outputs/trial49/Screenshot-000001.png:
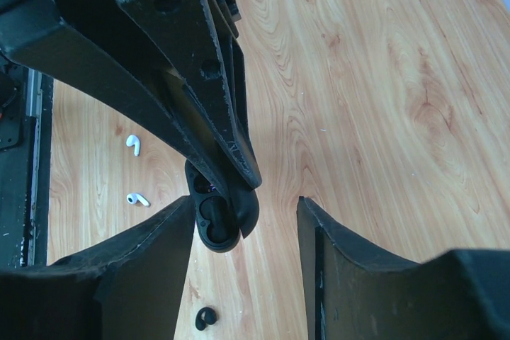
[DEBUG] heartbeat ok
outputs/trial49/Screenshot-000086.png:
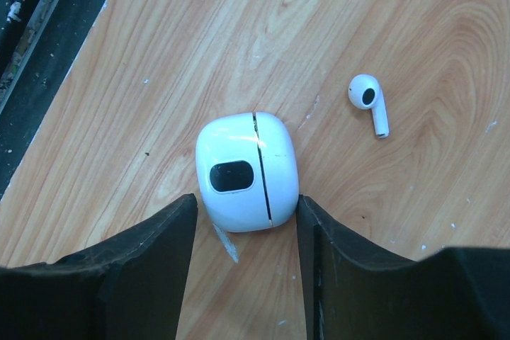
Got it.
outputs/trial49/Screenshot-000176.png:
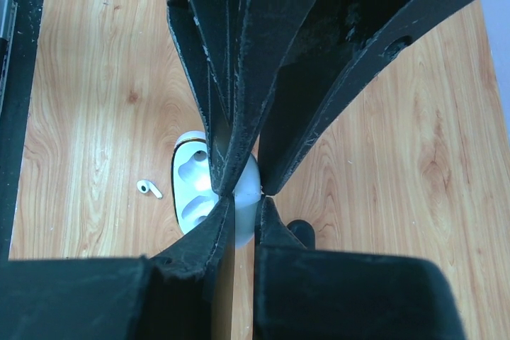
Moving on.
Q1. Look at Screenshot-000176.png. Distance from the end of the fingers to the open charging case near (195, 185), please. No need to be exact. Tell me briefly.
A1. Something like 1 inch.

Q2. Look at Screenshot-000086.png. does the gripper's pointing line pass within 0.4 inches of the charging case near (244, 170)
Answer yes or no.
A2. no

